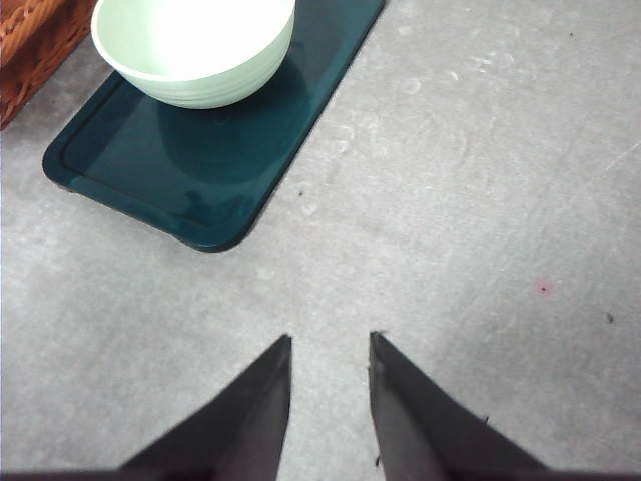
Q: Hey, which is nearer the camera, point (404,430) or point (95,383)?
Options: point (95,383) | point (404,430)
A: point (404,430)
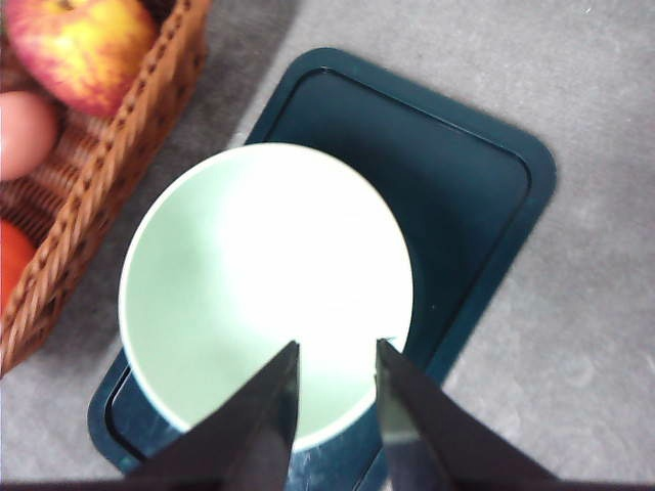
Q: Hey, which is nearer the camera, point (628,168) or point (248,117)?
Options: point (248,117) | point (628,168)
A: point (628,168)
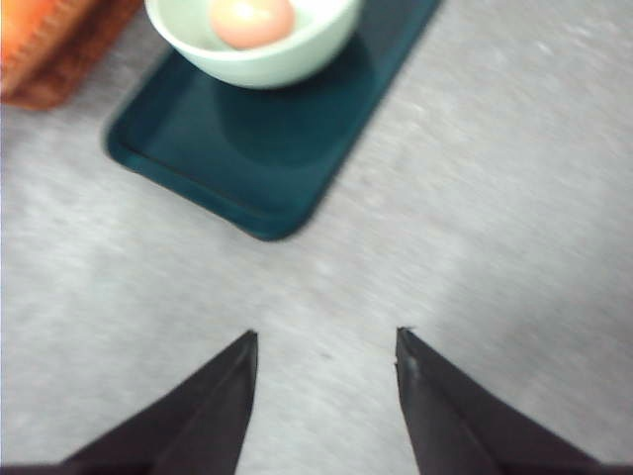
Q: Hey, which is nearer the camera, point (596,252) or point (174,457)?
Options: point (596,252) | point (174,457)
A: point (174,457)
